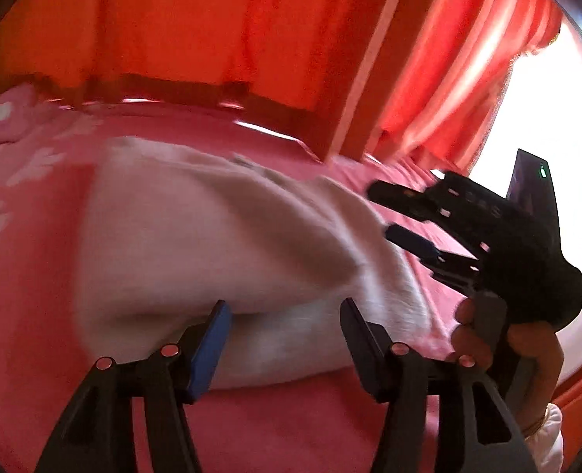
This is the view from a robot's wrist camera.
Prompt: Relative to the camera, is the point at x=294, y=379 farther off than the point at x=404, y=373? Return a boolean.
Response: True

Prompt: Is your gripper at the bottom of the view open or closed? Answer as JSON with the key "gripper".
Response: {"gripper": "open"}

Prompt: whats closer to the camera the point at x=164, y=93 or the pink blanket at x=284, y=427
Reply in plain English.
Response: The pink blanket at x=284, y=427 is nearer.

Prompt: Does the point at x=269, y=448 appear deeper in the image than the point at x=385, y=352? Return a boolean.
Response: True

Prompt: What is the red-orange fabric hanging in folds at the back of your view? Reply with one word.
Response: Curtain

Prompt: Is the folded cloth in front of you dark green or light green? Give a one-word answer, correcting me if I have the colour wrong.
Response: Beige

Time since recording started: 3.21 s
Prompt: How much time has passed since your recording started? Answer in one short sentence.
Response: It has been 3.21 s since the recording started.

